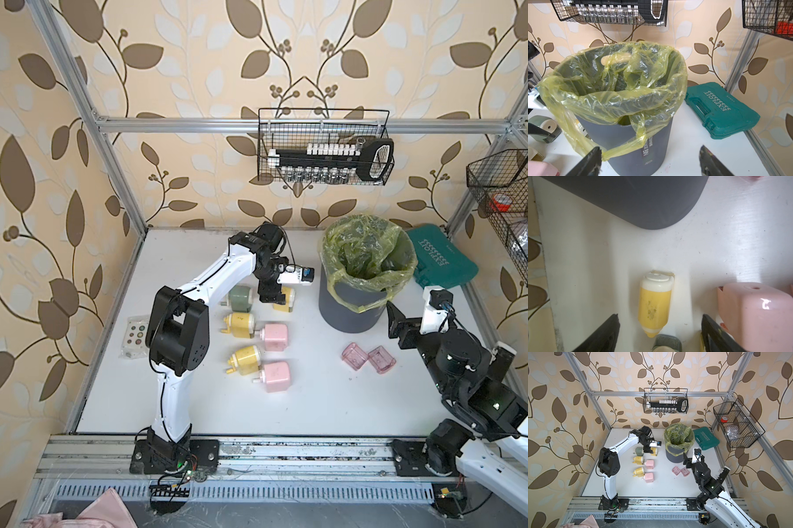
the grey bin located at <626, 140> range from camera	16cm
side offset the grey bin located at <626, 140>	4cm to the left
